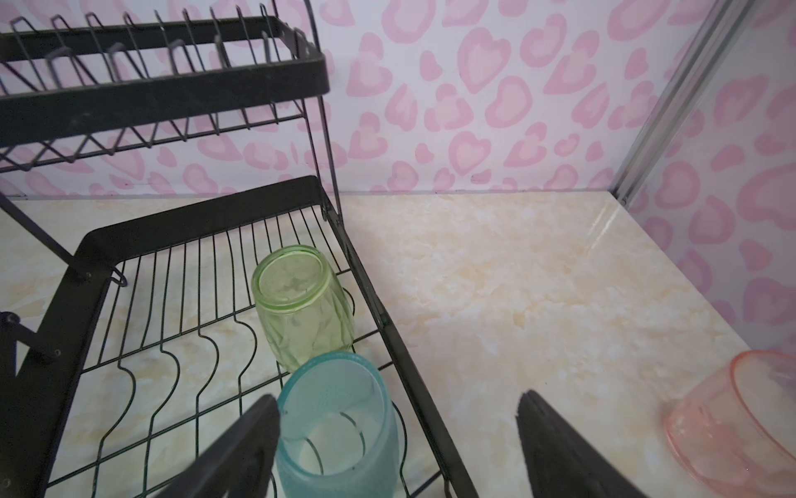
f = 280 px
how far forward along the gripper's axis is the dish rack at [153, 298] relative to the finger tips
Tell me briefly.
It's 0.217 metres.

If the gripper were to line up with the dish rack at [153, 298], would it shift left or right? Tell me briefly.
Going by the photo, left.

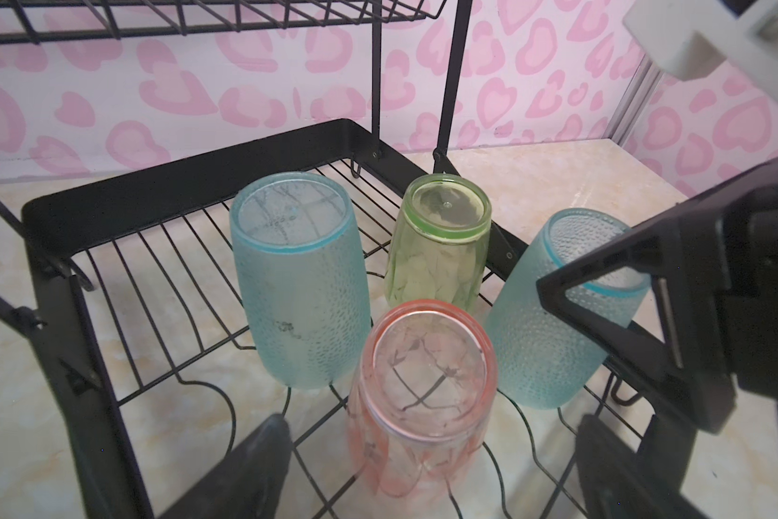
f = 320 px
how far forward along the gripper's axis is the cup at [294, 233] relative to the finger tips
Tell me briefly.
It's 0.073 metres.

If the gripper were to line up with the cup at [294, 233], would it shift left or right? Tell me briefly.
Going by the photo, left.

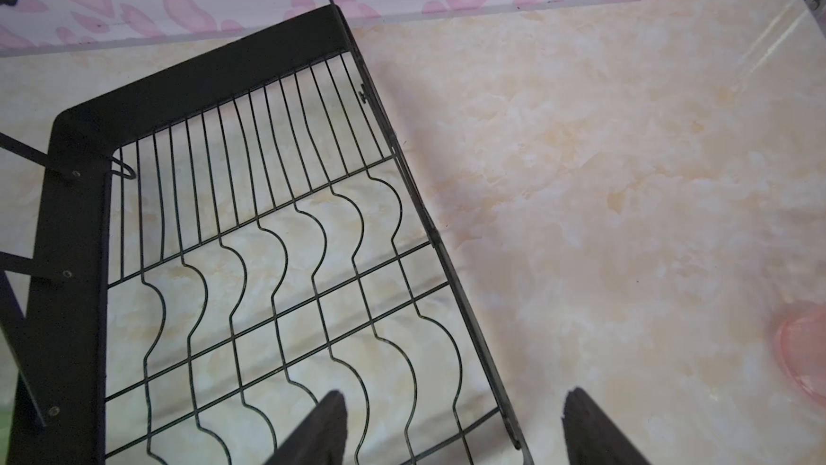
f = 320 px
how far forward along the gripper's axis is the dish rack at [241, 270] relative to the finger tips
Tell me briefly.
It's 0.168 metres.

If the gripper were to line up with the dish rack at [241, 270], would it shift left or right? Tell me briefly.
Going by the photo, left.

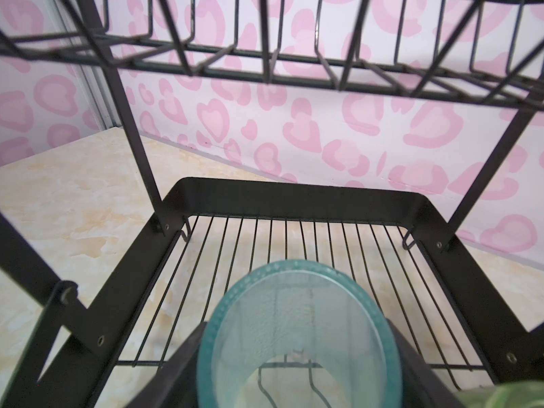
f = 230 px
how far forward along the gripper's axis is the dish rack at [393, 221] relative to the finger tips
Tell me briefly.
It's 0.186 metres.

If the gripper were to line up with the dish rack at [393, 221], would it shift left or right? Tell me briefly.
Going by the photo, right.

